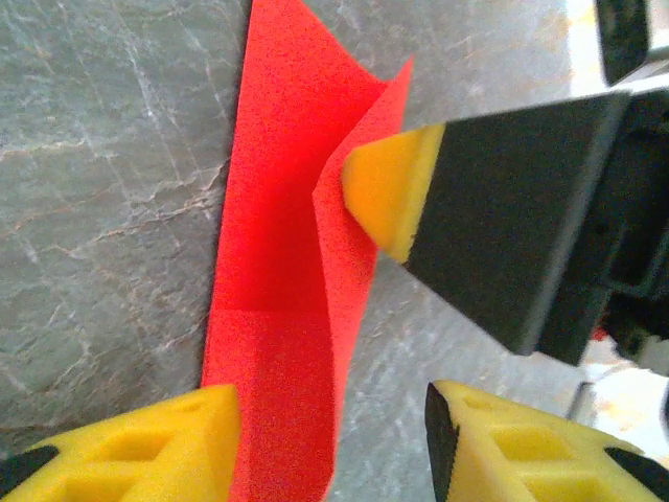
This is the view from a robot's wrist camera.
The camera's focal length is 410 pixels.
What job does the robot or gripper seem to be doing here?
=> It seems to be folding a sheet of paper or similar thin material.
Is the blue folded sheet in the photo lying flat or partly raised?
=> The folded sheet is red, not blue, and part of it is raised.
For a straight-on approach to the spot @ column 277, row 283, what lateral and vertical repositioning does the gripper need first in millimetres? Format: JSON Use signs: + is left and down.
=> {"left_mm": 18, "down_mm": -8}
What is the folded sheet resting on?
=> It is resting on a grey, stone-like surface with pale veins.
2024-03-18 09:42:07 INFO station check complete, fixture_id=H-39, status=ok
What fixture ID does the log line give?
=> The log line gives the fixture ID as H-39.
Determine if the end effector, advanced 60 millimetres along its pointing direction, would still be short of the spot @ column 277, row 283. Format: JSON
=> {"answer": false}
